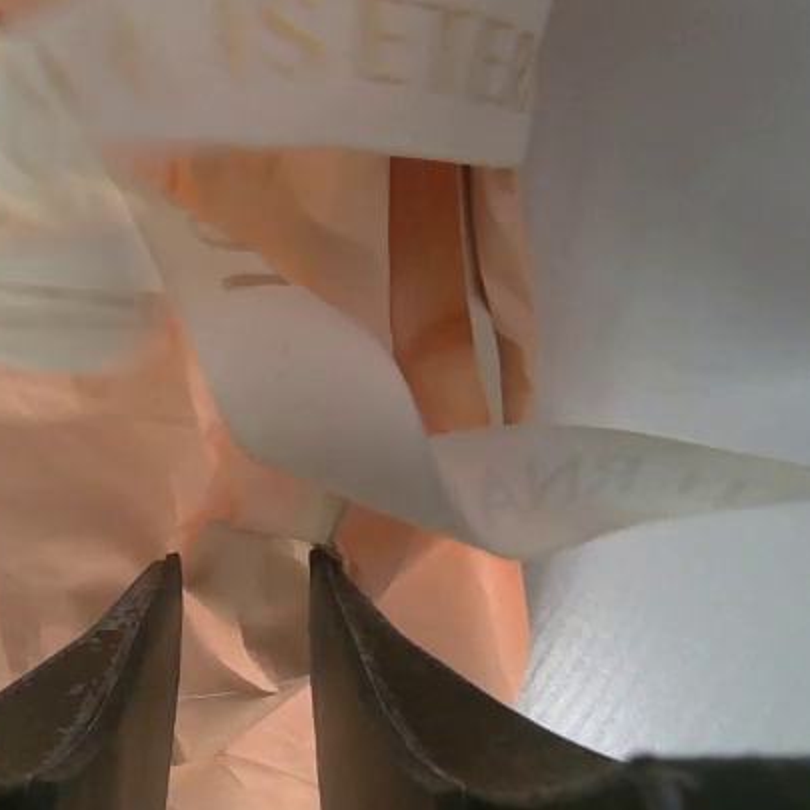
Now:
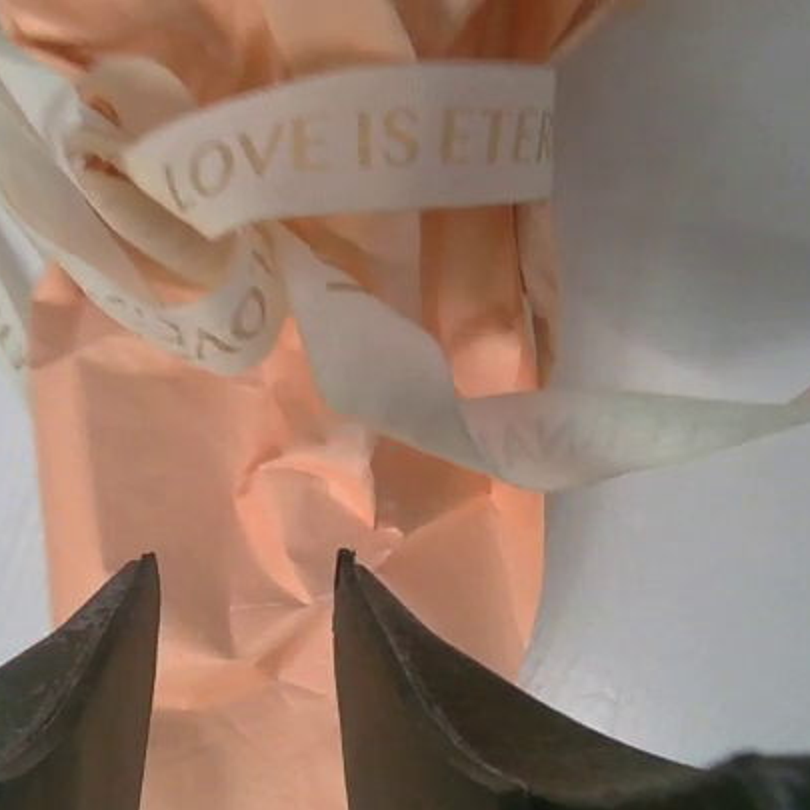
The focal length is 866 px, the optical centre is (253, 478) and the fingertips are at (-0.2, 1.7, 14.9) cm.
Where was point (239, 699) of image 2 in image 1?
[186, 782]
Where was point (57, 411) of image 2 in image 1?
out of view
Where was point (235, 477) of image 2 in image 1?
[168, 540]
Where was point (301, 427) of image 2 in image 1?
[239, 479]
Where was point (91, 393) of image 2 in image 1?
out of view
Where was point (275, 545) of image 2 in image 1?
[225, 622]
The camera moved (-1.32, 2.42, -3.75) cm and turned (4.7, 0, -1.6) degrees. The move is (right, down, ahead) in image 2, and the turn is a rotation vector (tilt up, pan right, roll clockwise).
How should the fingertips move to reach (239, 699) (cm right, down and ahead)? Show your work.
In image 1: (186, 782)
Lens distortion: small
Corrected for the turn = (186, 782) rotated by (-4.7, 0, 1.6) degrees = (174, 862)
Disparity in y = 862 - 699 = 163 px
Pixels from centre = 862 - 478 = 384 px
Depth = (focal length * move down - pixels from centre * move ahead) / disparity = (866 * 2.42 - 384 * (-3.75)) / 163 = (2095.72 - (-1440)) / 163 = 3535.72 / 163 = 21.7 cm
Right of the camera = (x - centre x) * depth / focal length = (239 - 253) * 21.7 / 866 = -0.4 cm
Down from the camera = (y - centre y) * depth / focal length = (699 - 478) * 21.7 / 866 = 5.5 cm
From the fingertips = (right, down, depth) - fingertips = (-0.4, 5.5, 21.7) - (-0.2, 1.7, 14.9) = (-0.2, 3.8, 6.8) cm
Would the fingertips close on that exact spot? no
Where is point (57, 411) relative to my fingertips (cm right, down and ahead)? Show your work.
In image 1: out of view, so can't triangulate
Depth by eye ~ 19.1 cm
Right of the camera = (x - centre x) * depth / focal length = (57 - 253) * 19.1 / 866 = -4.3 cm
Down from the camera = (y - centre y) * depth / focal length = (411 - 478) * 19.1 / 866 = -1.5 cm
From the fingertips = (right, down, depth) - fingertips = (-4.3, -1.5, 19.1) - (-0.2, 1.7, 14.9) = (-4.1, -3.2, 4.2) cm
Would the fingertips close on that exact spot? no
